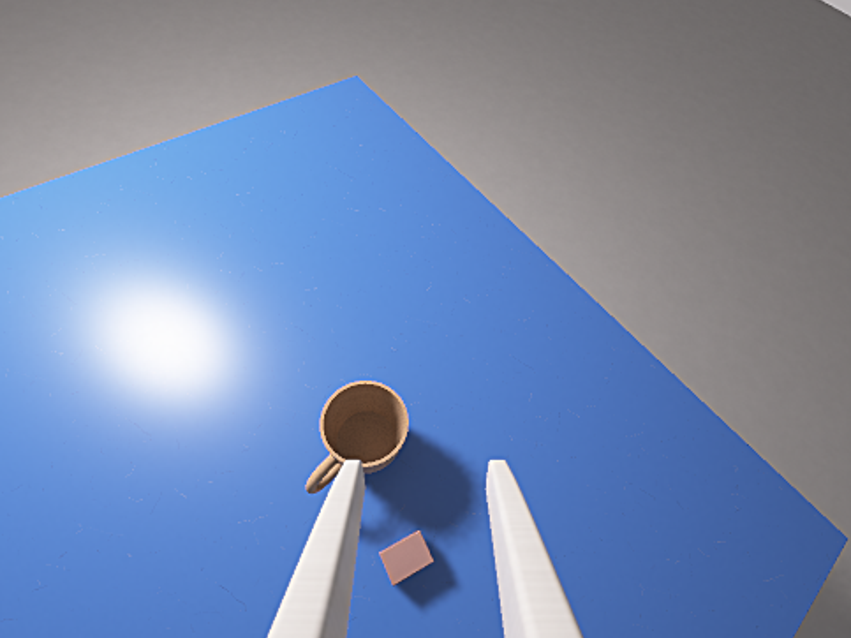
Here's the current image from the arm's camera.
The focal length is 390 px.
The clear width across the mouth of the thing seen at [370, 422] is 72 millimeters.
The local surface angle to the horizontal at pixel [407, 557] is 0 deg.
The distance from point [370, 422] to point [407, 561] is 139 millimeters.
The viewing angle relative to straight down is 31 deg.
